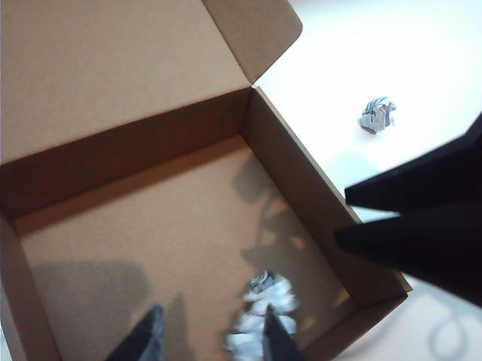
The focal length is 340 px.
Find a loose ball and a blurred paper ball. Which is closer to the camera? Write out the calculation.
Loose ball: pixel (376, 114), depth ≈ 34.4 cm
Blurred paper ball: pixel (256, 317), depth ≈ 24.1 cm
Compare the depths: 24.1 < 34.4
Closer: blurred paper ball
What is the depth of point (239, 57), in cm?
27.9
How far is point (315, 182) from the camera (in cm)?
25.4
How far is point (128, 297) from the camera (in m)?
0.239
